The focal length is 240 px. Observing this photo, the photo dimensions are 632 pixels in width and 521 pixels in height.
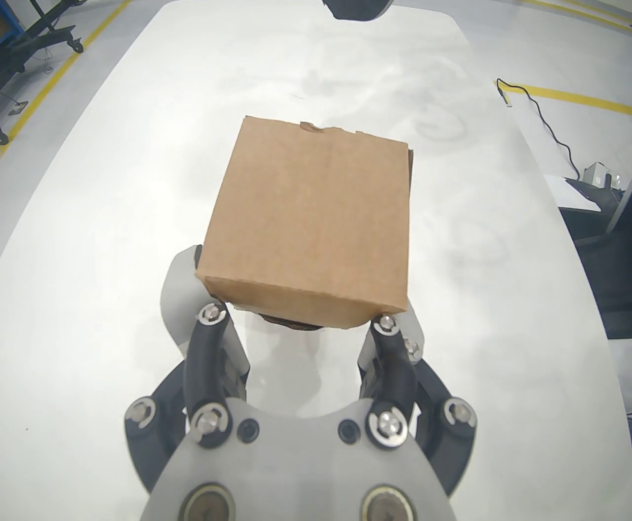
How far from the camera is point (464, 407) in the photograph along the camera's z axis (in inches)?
2.79

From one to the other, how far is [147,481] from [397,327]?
88 millimetres

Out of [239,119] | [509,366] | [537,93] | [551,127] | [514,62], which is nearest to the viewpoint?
[509,366]

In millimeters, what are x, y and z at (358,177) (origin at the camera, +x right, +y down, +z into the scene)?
(25, -40, 106)

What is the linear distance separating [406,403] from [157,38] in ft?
1.97

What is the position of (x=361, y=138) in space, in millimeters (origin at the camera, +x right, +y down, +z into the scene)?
(29, -63, 115)

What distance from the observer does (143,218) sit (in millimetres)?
233

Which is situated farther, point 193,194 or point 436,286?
point 193,194

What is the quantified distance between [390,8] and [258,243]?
2.042 ft

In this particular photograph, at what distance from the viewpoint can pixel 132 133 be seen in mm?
281

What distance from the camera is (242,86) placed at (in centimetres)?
31.7

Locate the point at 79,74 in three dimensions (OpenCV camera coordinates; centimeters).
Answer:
(-151.2, -129.7, 142.8)

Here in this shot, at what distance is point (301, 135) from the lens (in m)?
0.12

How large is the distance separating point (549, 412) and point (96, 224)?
441mm

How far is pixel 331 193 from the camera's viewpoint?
0.10 m

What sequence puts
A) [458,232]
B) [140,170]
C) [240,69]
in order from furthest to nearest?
[240,69] → [140,170] → [458,232]

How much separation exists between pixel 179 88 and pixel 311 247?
0.37 meters

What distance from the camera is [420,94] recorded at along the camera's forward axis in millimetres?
317

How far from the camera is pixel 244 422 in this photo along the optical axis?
6.0cm

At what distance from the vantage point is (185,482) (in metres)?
0.05

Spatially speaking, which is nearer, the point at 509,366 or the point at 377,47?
the point at 509,366

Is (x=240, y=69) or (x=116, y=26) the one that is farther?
(x=116, y=26)

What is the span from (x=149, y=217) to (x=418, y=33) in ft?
1.75
